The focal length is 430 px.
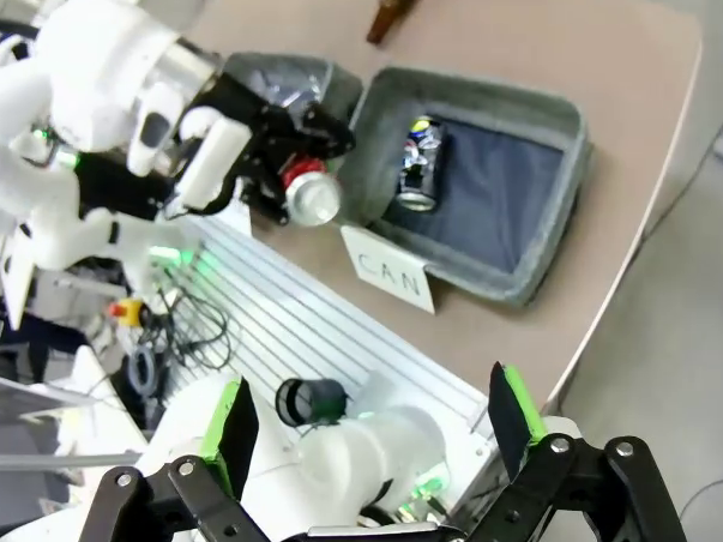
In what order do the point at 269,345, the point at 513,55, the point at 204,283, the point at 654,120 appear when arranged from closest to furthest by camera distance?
the point at 654,120
the point at 513,55
the point at 269,345
the point at 204,283

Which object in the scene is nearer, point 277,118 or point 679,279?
point 277,118

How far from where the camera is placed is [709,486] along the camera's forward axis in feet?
2.91

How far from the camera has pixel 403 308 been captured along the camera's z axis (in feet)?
1.87

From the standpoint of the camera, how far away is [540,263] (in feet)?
1.35

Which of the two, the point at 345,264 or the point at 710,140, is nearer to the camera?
the point at 345,264

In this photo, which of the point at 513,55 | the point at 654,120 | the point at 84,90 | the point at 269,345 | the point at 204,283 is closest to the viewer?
the point at 84,90

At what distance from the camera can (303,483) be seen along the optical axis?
369 mm

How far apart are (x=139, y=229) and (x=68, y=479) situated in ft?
2.63

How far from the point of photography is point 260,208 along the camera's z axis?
444 mm

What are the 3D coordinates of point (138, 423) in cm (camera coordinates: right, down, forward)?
(-59.3, 40.4, 100.9)

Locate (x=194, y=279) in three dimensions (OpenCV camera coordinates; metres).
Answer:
(-0.408, 0.021, 1.019)

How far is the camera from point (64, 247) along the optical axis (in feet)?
2.70

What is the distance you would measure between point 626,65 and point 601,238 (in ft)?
0.82

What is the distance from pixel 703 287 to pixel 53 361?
341.4 cm

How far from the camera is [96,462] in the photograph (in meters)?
0.68

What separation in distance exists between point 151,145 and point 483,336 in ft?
1.35

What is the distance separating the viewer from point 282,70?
70.9 centimetres

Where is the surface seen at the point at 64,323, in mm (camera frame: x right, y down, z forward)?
(-2174, 369, 2666)

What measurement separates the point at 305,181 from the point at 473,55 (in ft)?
1.26

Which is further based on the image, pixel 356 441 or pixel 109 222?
pixel 109 222

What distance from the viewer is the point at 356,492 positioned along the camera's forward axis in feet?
1.43

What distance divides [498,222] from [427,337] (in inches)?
6.67
